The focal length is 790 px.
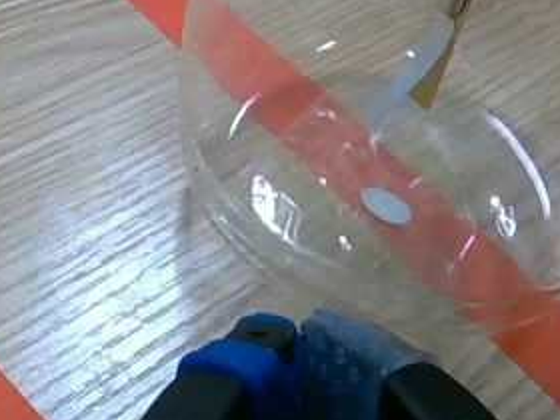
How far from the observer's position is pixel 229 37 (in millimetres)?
203

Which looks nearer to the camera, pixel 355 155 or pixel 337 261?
pixel 337 261

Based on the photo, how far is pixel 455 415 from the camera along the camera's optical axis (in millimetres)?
88

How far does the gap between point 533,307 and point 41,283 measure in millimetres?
97

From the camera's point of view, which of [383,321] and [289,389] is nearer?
[289,389]

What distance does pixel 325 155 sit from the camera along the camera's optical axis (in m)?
0.179

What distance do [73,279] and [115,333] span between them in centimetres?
1.5

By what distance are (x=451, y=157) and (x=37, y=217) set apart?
0.305 feet

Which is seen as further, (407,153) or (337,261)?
(407,153)

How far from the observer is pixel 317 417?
11.2 centimetres

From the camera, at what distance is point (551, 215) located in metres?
0.178

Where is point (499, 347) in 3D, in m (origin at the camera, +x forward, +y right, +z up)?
(0.153, 0.042, -0.027)

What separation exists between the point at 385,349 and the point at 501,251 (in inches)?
2.91

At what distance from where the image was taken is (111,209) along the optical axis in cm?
16.2

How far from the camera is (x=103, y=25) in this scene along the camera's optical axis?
20.0 cm

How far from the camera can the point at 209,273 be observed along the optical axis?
6.11 inches

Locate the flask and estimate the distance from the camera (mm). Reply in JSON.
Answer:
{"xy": [391, 161], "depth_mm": 182}

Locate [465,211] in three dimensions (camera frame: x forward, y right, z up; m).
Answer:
(0.175, 0.040, -0.001)
